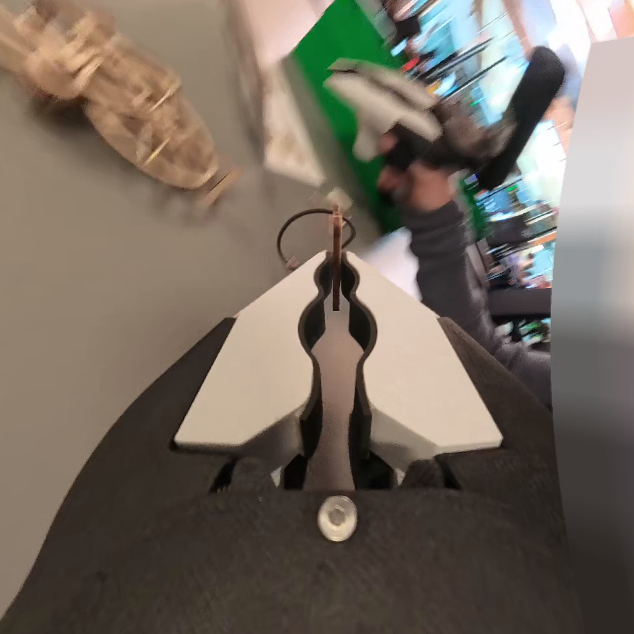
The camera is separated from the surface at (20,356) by 111mm.
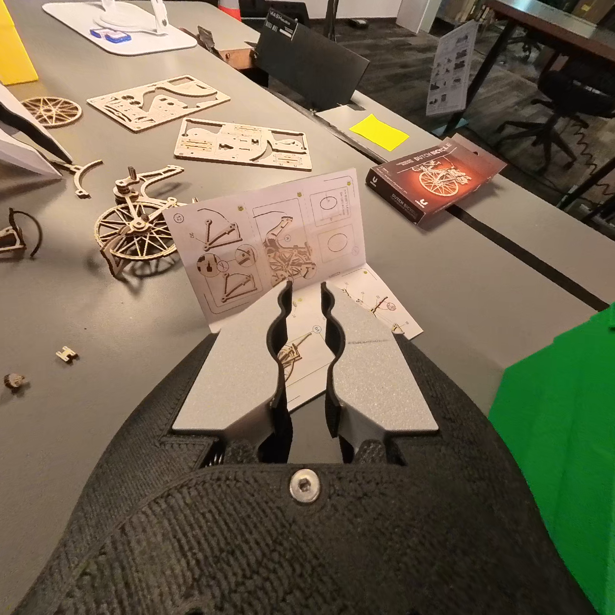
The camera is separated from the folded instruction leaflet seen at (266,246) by 209mm.
